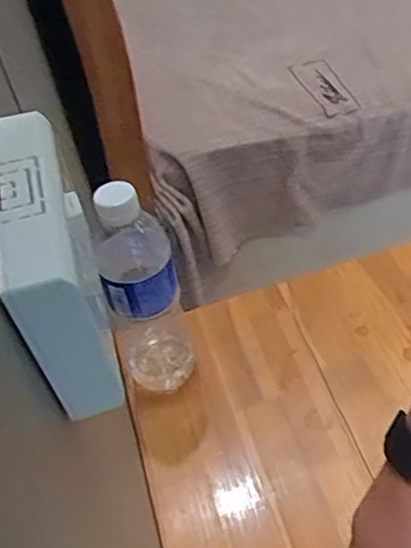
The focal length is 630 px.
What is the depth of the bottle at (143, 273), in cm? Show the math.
Endpoints: (116, 180), (163, 392)
Physical size ~ 19.2 cm
Size in pixels = sqrt((163 - 116)**2 + (392 - 180)**2) = 217 px
Distance from the camera = focal length * physical size / size in pixels = 630 * 19.2 / 217 = 55.7 cm
